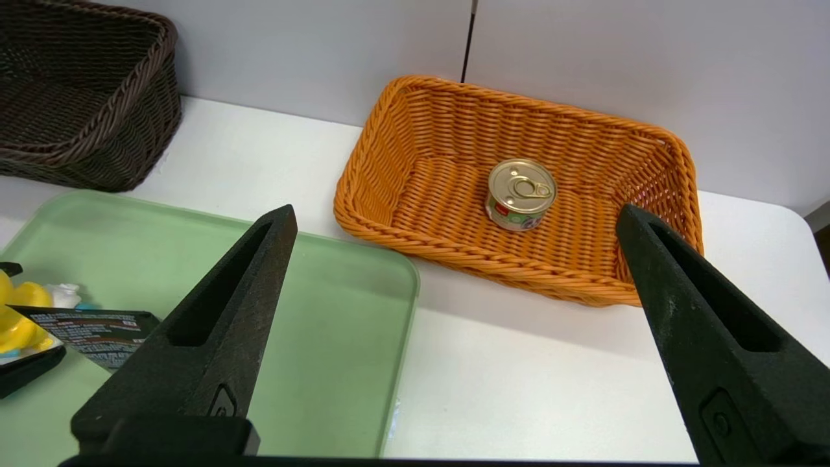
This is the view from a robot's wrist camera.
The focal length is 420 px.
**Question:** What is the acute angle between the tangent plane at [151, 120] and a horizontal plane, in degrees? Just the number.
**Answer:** 75

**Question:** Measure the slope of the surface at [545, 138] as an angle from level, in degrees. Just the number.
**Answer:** 74

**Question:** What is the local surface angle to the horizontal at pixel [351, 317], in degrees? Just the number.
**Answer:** 1

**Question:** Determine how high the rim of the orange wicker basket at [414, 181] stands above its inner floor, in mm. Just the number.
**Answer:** 77

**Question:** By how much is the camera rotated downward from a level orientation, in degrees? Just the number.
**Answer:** 56

